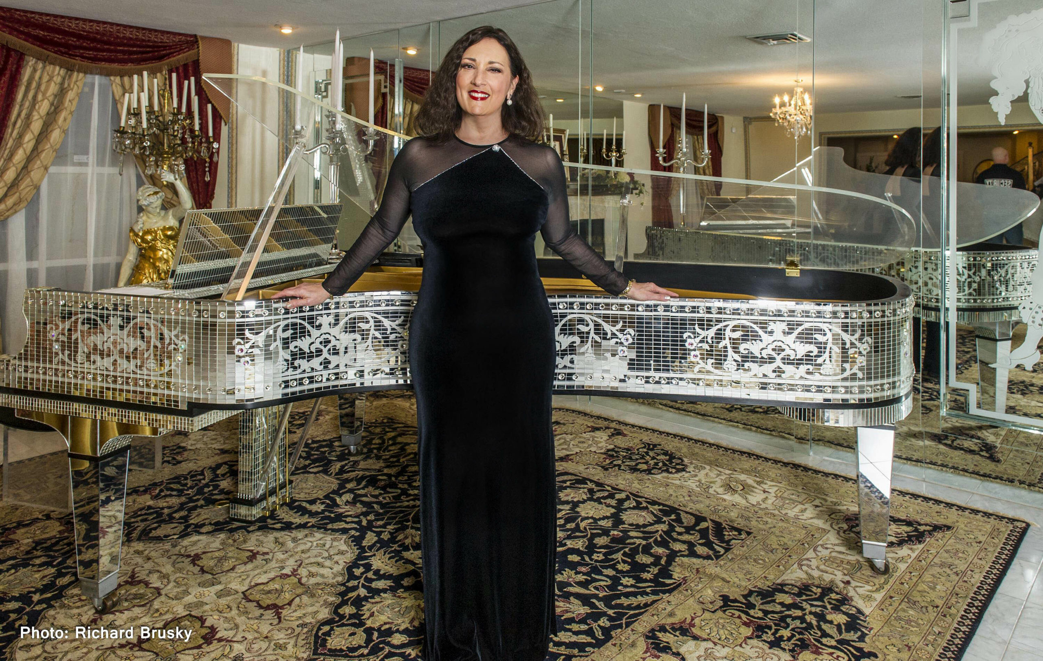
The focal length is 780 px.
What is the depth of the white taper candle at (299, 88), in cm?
243.4
